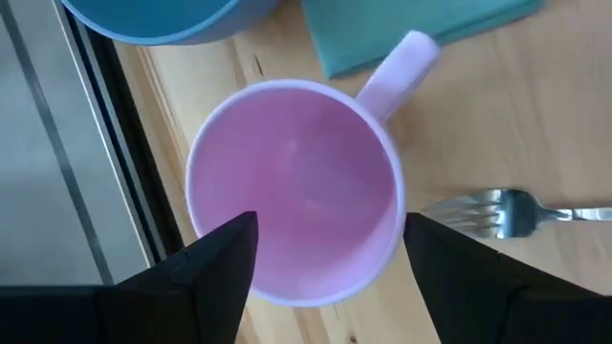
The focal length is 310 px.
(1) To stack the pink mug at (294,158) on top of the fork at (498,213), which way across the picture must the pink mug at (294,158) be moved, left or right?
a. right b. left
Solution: a. right
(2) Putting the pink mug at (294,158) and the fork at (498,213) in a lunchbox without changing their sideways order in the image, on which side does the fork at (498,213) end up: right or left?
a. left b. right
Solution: b. right
